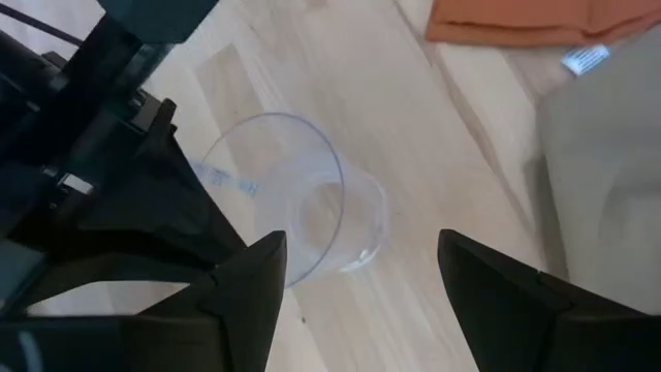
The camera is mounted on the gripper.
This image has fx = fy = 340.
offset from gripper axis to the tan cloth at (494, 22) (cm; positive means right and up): (10.8, 8.8)
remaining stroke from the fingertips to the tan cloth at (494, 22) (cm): 17.6
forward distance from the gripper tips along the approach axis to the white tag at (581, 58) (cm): 15.5
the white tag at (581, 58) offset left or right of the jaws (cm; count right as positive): 16.5
